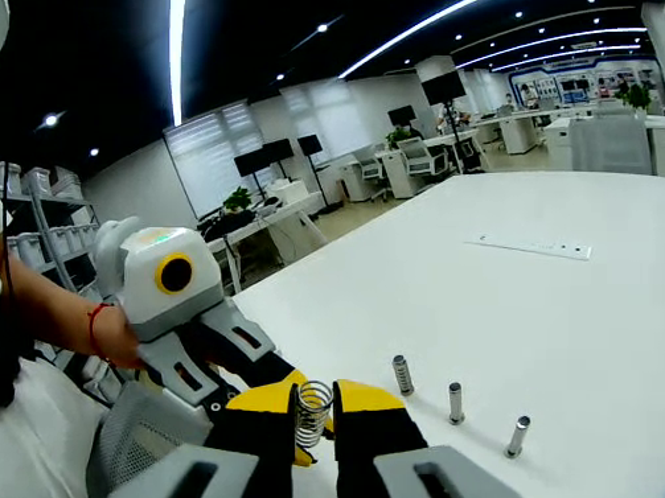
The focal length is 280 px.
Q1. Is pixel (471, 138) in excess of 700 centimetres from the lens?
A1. nope

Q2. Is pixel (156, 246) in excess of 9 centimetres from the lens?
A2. yep

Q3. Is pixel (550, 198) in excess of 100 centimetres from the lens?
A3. nope

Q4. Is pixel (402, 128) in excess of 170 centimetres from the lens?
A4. yep

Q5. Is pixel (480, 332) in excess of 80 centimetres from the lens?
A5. nope

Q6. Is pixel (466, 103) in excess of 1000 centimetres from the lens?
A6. nope

